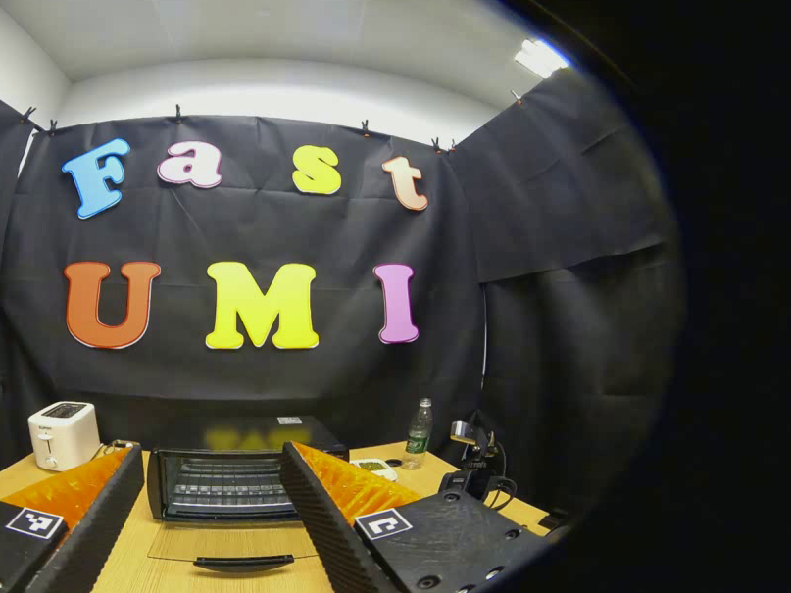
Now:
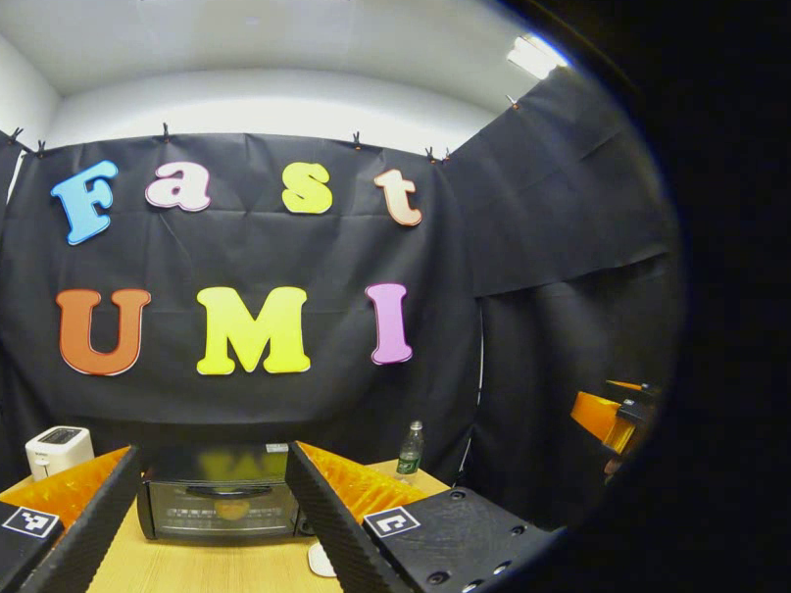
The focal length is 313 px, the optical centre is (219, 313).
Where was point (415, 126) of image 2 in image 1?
[420, 118]
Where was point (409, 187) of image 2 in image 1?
[415, 174]
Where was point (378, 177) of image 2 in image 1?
[386, 163]
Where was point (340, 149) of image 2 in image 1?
[349, 135]
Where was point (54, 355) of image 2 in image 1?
[60, 327]
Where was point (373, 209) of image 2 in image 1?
[381, 193]
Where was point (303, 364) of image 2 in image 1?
[311, 340]
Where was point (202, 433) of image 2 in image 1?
[209, 407]
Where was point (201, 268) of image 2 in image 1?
[211, 243]
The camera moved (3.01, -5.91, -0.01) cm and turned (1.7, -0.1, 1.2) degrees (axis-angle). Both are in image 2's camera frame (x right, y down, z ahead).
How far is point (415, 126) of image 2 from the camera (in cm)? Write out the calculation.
In image 1: (420, 118)
Lens distortion: too large to triangulate
Estimated depth ≈ 118.3 cm
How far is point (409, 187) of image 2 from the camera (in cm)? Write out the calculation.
In image 1: (415, 174)
Lens distortion: too large to triangulate
Estimated depth ≈ 101.8 cm
